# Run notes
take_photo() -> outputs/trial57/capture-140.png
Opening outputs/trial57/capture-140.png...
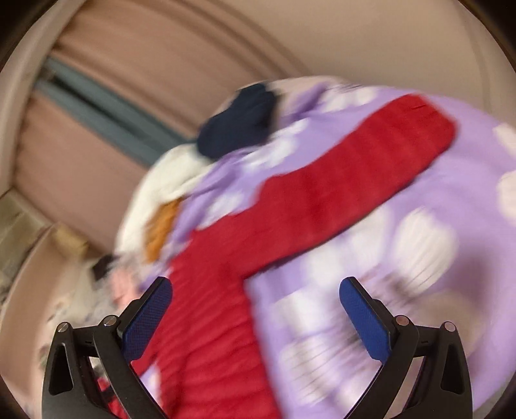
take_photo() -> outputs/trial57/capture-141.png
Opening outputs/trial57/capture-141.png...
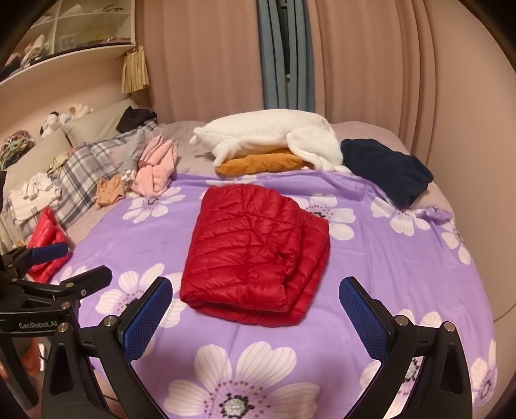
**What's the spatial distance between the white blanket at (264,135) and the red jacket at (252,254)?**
481 mm.

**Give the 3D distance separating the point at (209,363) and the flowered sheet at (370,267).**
386 mm.

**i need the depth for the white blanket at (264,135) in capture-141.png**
646 mm.

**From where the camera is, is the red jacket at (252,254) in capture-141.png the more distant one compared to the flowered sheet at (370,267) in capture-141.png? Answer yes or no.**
No.

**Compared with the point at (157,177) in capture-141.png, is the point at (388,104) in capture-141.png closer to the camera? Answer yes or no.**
No.

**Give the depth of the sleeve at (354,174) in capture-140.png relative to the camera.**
209 mm.

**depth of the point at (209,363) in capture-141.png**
266 mm.

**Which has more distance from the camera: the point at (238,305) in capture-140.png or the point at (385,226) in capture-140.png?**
The point at (238,305) in capture-140.png.

